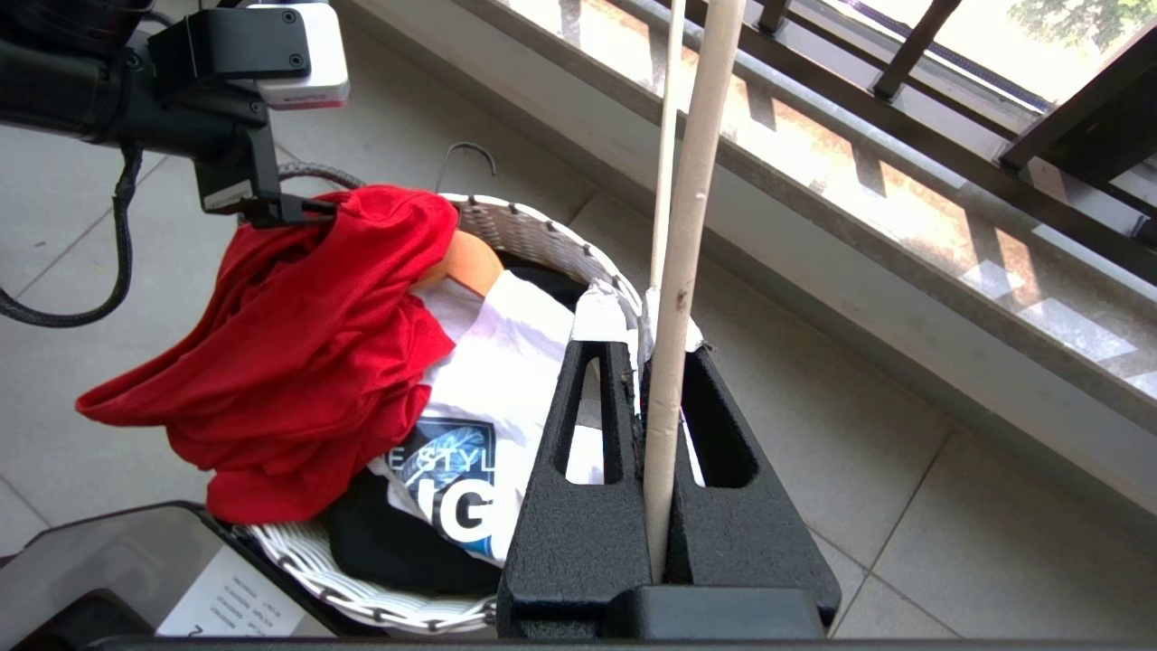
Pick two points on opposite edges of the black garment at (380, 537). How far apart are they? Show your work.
True span ~ 11.8 cm
Edges: (335, 501), (450, 593)
Span in pixels = sqrt((450 - 335)**2 + (593 - 501)**2) = 147 px
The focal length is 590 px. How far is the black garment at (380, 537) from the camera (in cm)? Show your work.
Depth = focal length * true span / span in pixels = 590 * 11.8 / 147 = 47.4 cm
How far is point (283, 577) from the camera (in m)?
0.523
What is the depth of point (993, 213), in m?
0.563
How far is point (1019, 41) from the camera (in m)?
0.501
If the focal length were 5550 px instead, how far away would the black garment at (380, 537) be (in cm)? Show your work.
Depth = focal length * true span / span in pixels = 5550 * 11.8 / 147 = 445.5 cm
